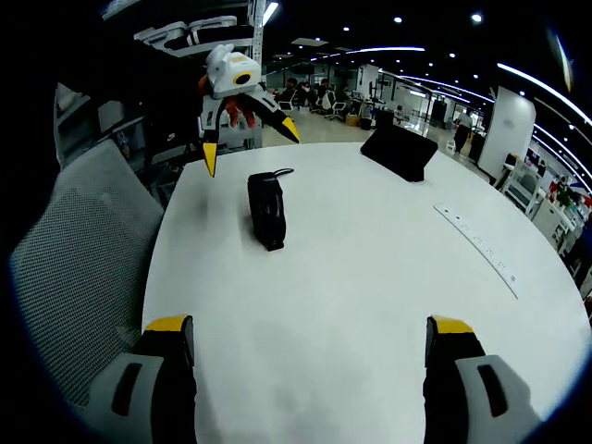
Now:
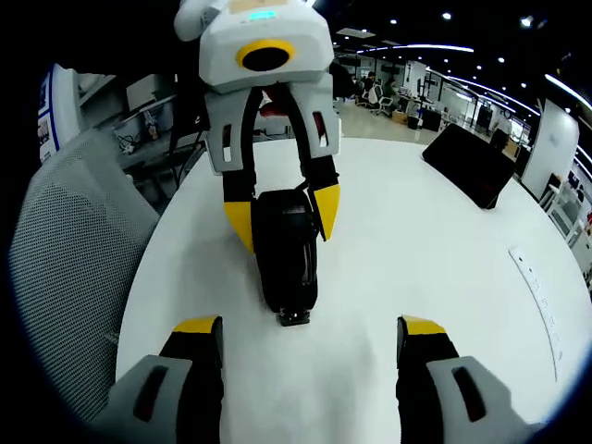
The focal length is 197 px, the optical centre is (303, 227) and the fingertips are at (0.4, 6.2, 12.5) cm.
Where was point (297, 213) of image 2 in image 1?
[270, 180]
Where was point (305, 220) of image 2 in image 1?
[276, 183]
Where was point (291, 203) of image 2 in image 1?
[267, 176]
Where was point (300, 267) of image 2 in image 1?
[275, 212]
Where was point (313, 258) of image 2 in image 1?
[281, 203]
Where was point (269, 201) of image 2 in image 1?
[254, 178]
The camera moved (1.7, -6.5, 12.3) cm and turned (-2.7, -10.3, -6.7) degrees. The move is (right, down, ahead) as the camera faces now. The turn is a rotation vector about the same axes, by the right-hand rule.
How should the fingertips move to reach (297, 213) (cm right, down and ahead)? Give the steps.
Same point in image 1: (270, 180)
Lens distortion: small
Without the rotation = (270, 180) rotated by (2.7, 10.3, 6.7) degrees = (312, 169)
Disparity in y = 169 − 213 = -44 px
Pixels from centre = 169 − 227 = -58 px
Depth = (focal length × move down − pixels from centre × move ahead) / disparity = (197 × (-6.5) − (-58) × 12.3) / (-44) = (-1280.5 − (-713.4)) / (-44) = -567.1 / (-44) = 12.9 cm
Right of the camera = (x − centre x) × depth / focal length = (297 − 303) × 12.9 / 197 = -0.4 cm
Down from the camera = (y − centre y) × depth / focal length = (213 − 227) × 12.9 / 197 = -0.9 cm
From the fingertips = (right, down, depth) − fingertips = (-0.4, -0.9, 12.9) − (0.4, 6.2, 12.5) = (-0.8, -7.1, 0.4) cm
Would closing now pinch that exact spot? no
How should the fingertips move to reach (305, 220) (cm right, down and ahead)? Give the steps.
Same point in image 1: (276, 183)
Lens distortion: small
Without the rotation = (276, 183) rotated by (2.7, 10.3, 6.7) degrees = (317, 173)
Disparity in y = 173 − 220 = -47 px
Pixels from centre = 173 − 227 = -54 px
Depth = (focal length × move down − pixels from centre × move ahead) / disparity = (197 × (-6.5) − (-54) × 12.3) / (-47) = (-1280.5 − (-664.2)) / (-47) = -616.3 / (-47) = 13.1 cm
Right of the camera = (x − centre x) × depth / focal length = (305 − 303) × 13.1 / 197 = 0.1 cm
Down from the camera = (y − centre y) × depth / focal length = (220 − 227) × 13.1 / 197 = -0.5 cm
From the fingertips = (right, down, depth) − fingertips = (0.1, -0.5, 13.1) − (0.4, 6.2, 12.5) = (-0.3, -6.7, 0.6) cm
Would closing now pinch that exact spot? no
